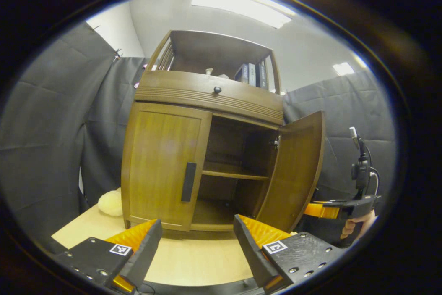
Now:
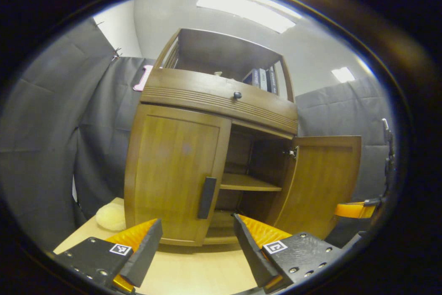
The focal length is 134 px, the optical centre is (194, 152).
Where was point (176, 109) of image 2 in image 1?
[163, 105]
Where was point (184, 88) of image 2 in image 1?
[170, 86]
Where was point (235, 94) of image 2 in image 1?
[215, 89]
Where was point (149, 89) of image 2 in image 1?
[140, 89]
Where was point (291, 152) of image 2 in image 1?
[276, 142]
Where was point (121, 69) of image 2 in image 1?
[122, 69]
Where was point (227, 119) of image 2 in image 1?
[209, 112]
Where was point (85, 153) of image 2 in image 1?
[91, 147]
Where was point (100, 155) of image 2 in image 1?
[104, 148]
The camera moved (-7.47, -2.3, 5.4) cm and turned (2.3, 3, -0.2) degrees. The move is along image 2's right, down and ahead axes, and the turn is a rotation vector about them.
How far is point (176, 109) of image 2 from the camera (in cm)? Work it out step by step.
In image 1: (163, 105)
Lens distortion: too large to triangulate
Estimated depth ≈ 36.7 cm
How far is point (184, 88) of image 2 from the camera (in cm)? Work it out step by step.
In image 1: (170, 86)
Lens distortion: too large to triangulate
Estimated depth ≈ 37.2 cm
